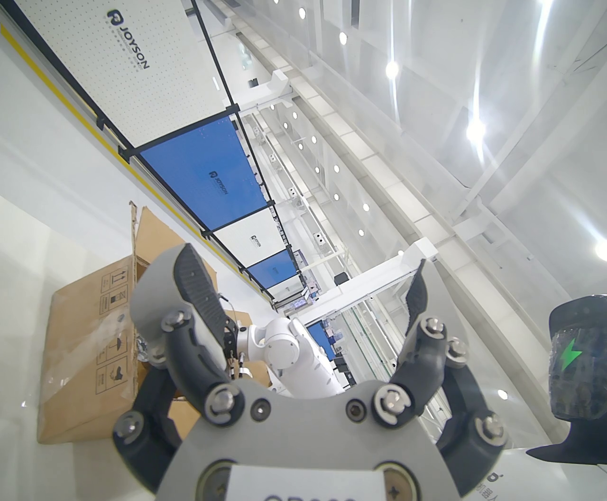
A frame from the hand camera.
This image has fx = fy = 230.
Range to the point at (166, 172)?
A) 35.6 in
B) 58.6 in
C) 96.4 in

C)

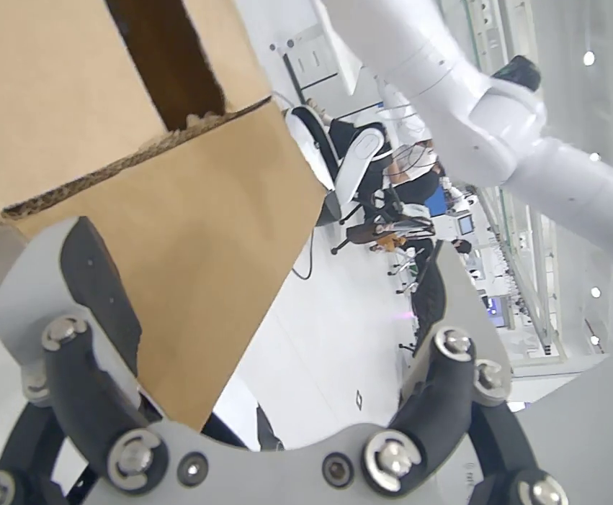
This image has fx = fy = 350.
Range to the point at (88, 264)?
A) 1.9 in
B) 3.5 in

B)

